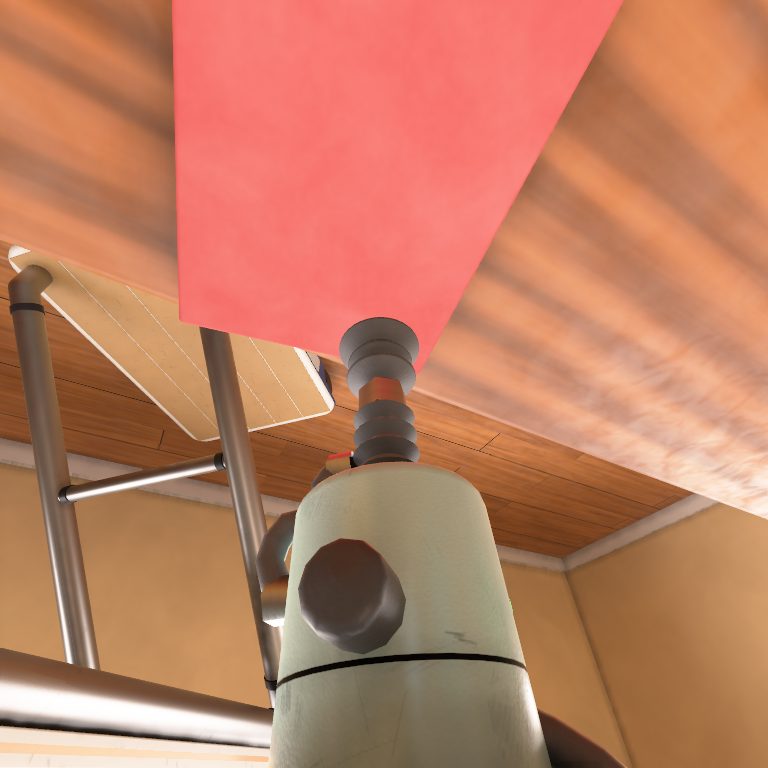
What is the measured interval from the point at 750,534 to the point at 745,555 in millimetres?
99

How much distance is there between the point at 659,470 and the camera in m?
0.46

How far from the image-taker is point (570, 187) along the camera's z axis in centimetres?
23.1

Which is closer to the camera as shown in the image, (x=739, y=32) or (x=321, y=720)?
(x=321, y=720)

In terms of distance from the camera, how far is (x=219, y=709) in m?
0.53

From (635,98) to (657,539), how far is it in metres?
2.60

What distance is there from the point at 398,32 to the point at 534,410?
303 millimetres

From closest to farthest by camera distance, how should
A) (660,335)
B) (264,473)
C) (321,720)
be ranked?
(321,720), (660,335), (264,473)

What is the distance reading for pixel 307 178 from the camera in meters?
0.19

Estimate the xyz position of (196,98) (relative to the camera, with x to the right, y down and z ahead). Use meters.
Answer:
(-0.078, -0.118, 0.165)

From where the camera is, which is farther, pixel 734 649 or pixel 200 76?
pixel 734 649

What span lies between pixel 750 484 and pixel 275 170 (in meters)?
0.63

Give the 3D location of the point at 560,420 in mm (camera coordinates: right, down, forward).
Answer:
(170, 35, 384)

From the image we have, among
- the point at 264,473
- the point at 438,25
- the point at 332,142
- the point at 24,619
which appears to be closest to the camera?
the point at 438,25

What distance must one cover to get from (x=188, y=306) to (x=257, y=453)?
151.9cm

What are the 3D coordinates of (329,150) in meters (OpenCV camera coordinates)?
(-0.025, -0.106, 0.180)

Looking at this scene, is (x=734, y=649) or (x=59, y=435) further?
(x=734, y=649)

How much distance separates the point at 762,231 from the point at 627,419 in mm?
187

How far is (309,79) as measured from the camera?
162mm

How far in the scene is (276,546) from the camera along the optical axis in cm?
8.6

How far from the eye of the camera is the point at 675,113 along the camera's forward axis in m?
0.21

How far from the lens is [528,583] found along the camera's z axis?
7.844 ft

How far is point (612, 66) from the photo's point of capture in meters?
0.19
